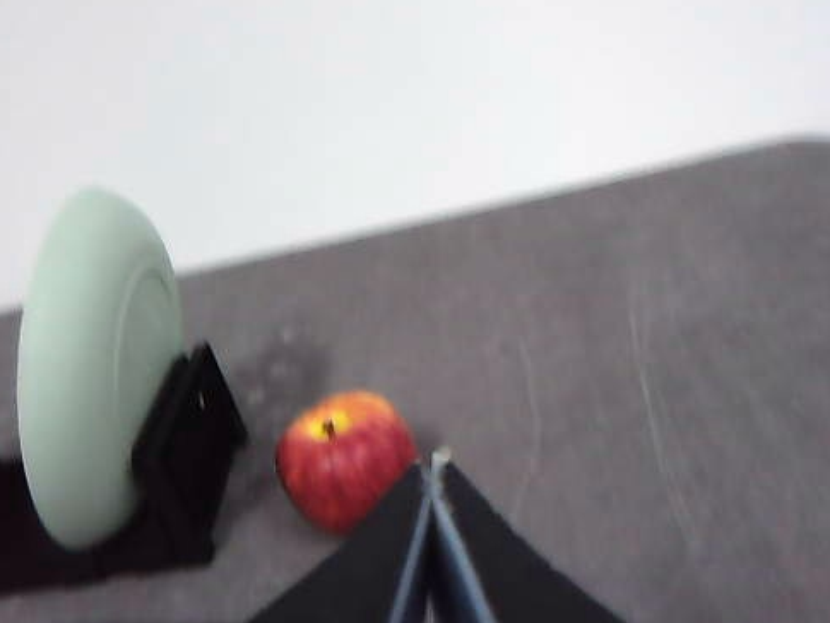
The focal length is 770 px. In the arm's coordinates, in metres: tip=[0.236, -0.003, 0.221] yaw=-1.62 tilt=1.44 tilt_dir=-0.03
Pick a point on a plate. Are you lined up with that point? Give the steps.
Plate: pixel (100, 339)
Where the gripper would land if lowered straight down: below the image
Error right in the image ≈ -0.168 m
Error up in the image ≈ 0.211 m
Image right, in the arm's axes = (cos(yaw), sin(yaw)) = (cos(-1.62), sin(-1.62)) = (-0.049, -0.999)
Image up, in the arm's axes = (-sin(yaw), cos(yaw)) = (0.999, -0.049)
Move = error right · image right + error up · image up = -0.168 · (-0.049, -0.999) + 0.211 · (0.999, -0.049) = (0.219, 0.157) m
New position = tip + move = (0.236, -0.003) + (0.219, 0.157) = (0.455, 0.154) m
Distance to move = √(0.219² + 0.157²) = 0.269 m
Lined up (within 0.02 m)? 0.269 ≥ 0.02, so no
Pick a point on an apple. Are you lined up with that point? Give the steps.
Apple: pixel (343, 454)
Where the gripper would land if lowered straight down: below the image
Error right in the image ≈ -0.071 m
Error up in the image ≈ 0.211 m
Image right, in the arm's axes = (cos(yaw), sin(yaw)) = (cos(-1.62), sin(-1.62)) = (-0.049, -0.999)
Image up, in the arm's axes = (-sin(yaw), cos(yaw)) = (0.999, -0.049)
Move = error right · image right + error up · image up = -0.071 · (-0.049, -0.999) + 0.211 · (0.999, -0.049) = (0.214, 0.061) m
New position = tip + move = (0.236, -0.003) + (0.214, 0.061) = (0.450, 0.058) m
Distance to move = √(0.214² + 0.061²) = 0.223 m
Lined up (within 0.02 m)? 0.223 ≥ 0.02, so no
